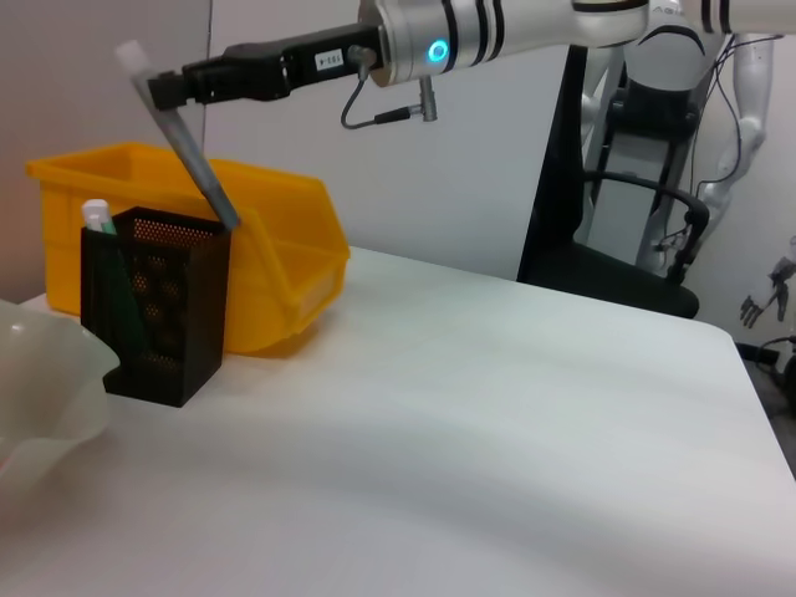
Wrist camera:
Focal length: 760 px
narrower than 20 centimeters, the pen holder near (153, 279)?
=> Yes.
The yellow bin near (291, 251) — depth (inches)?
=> 25.9 inches, roughly.
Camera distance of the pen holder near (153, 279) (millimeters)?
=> The depth is 467 millimeters.
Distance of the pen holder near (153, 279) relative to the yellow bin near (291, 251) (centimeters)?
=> It comes to 20.2 centimeters.
